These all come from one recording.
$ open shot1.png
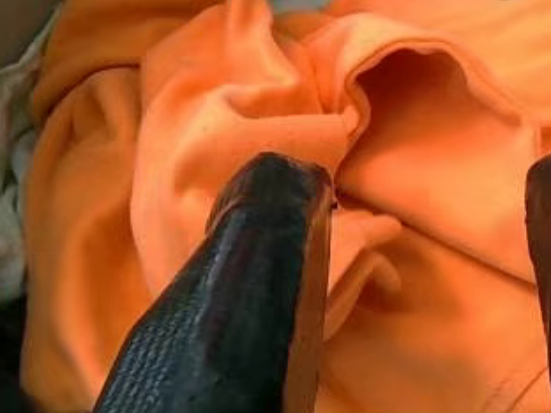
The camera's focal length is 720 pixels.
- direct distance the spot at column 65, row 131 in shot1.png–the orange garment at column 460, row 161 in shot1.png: 120 millimetres
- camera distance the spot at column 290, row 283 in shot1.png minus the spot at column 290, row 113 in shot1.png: -112 millimetres
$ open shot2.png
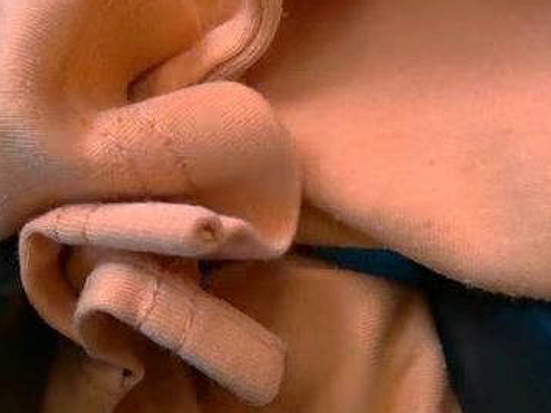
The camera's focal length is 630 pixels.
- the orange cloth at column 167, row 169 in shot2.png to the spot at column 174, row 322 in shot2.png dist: 17 millimetres
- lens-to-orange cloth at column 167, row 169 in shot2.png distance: 70 millimetres
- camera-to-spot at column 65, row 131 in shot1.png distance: 227 millimetres
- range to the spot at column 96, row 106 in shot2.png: 73 millimetres
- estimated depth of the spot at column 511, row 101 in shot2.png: 79 millimetres
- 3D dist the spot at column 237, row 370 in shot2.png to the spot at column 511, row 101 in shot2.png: 46 millimetres
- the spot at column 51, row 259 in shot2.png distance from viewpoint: 69 millimetres
